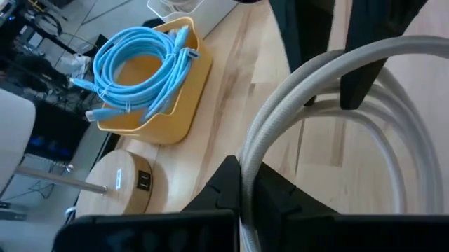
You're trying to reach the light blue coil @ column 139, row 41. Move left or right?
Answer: left
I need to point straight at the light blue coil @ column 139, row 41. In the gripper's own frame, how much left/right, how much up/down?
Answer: 15.8 cm left and 6.3 cm up
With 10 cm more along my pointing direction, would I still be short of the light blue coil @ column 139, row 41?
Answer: yes
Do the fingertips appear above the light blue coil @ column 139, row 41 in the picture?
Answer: no
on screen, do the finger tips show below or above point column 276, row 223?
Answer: above
